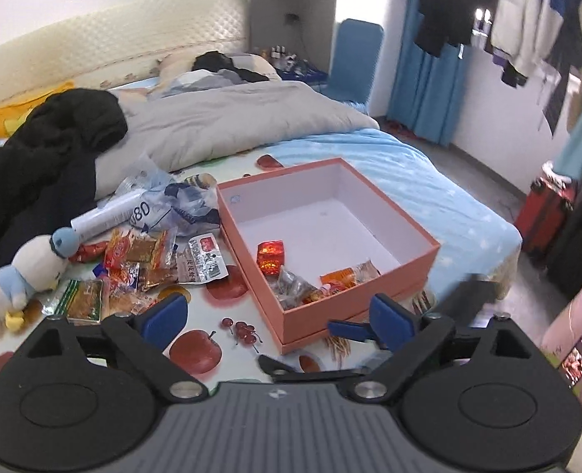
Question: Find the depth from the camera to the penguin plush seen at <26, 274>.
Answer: The depth is 0.441 metres.

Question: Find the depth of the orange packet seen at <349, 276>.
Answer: The depth is 0.563 metres.

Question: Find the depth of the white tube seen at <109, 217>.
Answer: The depth is 0.639 metres.

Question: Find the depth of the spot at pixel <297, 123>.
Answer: The depth is 1.000 metres.

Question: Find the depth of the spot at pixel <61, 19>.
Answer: The depth is 1.146 metres.

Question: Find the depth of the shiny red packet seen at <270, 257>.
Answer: The depth is 0.626 metres.

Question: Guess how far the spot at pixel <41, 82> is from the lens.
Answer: 1.250 metres from the camera.

